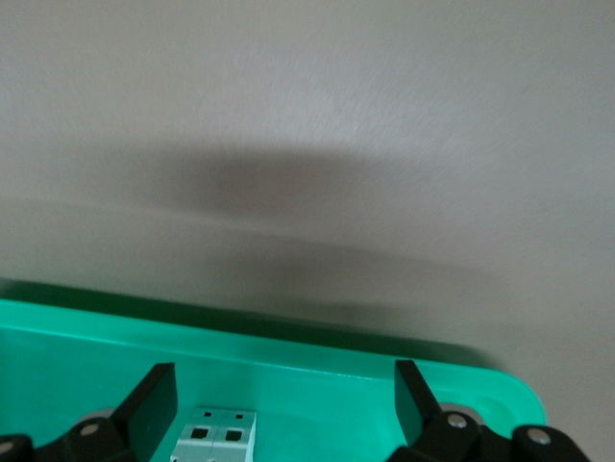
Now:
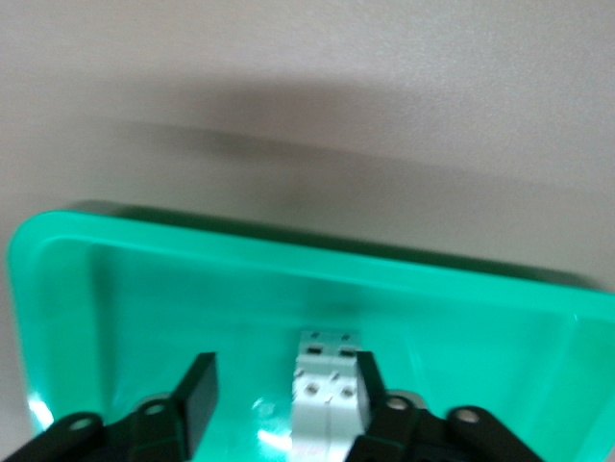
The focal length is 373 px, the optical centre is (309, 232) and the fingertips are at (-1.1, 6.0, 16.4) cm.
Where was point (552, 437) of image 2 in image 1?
out of view
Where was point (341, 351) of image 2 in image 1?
[228, 433]
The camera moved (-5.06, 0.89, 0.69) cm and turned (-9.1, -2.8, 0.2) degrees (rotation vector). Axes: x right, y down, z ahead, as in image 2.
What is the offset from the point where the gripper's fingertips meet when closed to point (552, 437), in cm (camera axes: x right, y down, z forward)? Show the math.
In image 1: out of view, so can't triangulate
Estimated depth ≈ 22.6 cm
Right of the camera ≈ 14.8 cm
Down from the camera ≈ 12.6 cm
From the fingertips = (right, down, depth) − fingertips = (14.8, 12.6, 22.6) − (-1.1, 6.0, 16.4) = (15.9, 6.6, 6.2) cm
Between the fingers? no
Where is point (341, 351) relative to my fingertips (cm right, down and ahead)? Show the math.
In image 1: (228, 433)
Lens distortion: small
Corrected for the turn = (228, 433) rotated by (9.1, 2.8, -0.2) degrees = (252, 361)
Parallax in x = 252 − 341 = -89 px
Pixels from centre = 252 − 309 = -57 px
Depth = (focal length × move right − pixels from centre × move ahead) / parallax = (373 × (-5.06) − (-57) × 0.69) / (-89) = (-1887.38 − (-39.33)) / (-89) = -1848.05 / (-89) = 20.8 cm
Right of the camera = (x − centre x) × depth / focal length = (341 − 309) × 20.8 / 373 = 1.8 cm
Down from the camera = (y − centre y) × depth / focal length = (351 − 232) × 20.8 / 373 = 6.6 cm
From the fingertips = (right, down, depth) − fingertips = (1.8, 6.6, 20.8) − (-1.1, 6.0, 16.4) = (2.9, 0.6, 4.4) cm
Between the fingers? no
